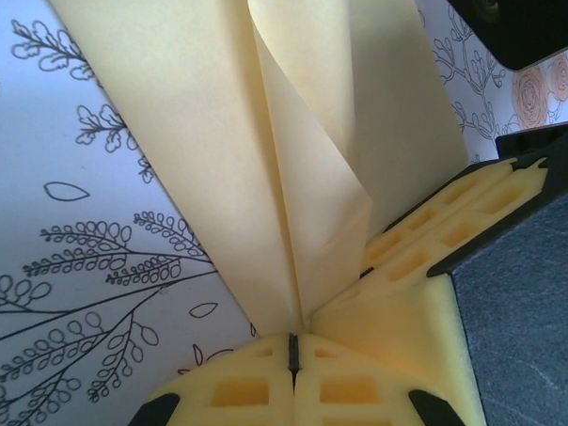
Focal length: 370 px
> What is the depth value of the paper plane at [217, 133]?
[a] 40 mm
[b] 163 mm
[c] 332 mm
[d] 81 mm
d
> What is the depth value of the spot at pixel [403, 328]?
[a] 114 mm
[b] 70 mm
b
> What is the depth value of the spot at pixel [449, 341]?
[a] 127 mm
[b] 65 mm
b
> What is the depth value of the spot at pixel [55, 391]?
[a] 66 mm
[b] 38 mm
a
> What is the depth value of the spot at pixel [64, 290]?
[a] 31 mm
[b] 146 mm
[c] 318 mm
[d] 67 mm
d
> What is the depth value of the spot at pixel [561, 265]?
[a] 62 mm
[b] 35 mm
a
